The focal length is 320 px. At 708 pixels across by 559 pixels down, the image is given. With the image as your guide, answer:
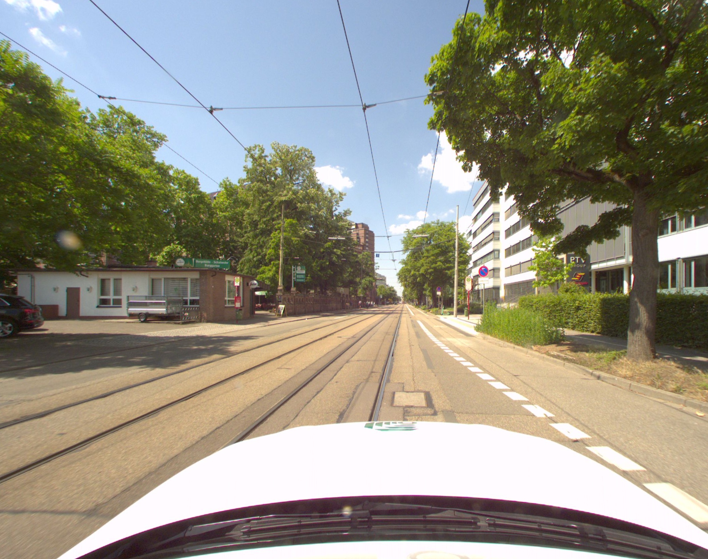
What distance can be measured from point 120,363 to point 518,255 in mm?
47206

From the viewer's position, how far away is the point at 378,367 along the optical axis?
7.40m

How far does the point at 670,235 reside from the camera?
18.3 meters

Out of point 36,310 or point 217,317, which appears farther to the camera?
point 217,317

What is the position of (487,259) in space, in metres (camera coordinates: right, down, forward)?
(24.51, -3.54, 56.94)

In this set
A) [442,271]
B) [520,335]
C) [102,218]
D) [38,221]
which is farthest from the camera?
[442,271]

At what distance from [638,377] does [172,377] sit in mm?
9146

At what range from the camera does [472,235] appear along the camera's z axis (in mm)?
77613

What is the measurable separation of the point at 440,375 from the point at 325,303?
41.7 meters

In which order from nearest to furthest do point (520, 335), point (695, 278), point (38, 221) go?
point (520, 335), point (38, 221), point (695, 278)

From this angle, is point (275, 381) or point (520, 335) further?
point (520, 335)

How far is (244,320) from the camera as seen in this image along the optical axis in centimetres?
2491

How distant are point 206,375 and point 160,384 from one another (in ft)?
2.65

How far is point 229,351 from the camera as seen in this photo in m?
10.4

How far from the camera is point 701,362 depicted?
6880 mm

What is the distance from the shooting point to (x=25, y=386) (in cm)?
639

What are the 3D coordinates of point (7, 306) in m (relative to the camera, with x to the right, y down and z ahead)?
(-12.62, 1.03, 13.21)

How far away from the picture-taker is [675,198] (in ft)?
16.7

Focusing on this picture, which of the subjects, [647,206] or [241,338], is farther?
[241,338]

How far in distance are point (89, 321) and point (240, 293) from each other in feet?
29.1

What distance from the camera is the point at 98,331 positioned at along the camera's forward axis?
52.9ft

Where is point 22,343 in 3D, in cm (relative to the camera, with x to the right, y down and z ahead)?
(-1085, 215, 1175)

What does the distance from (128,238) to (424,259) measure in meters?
29.5
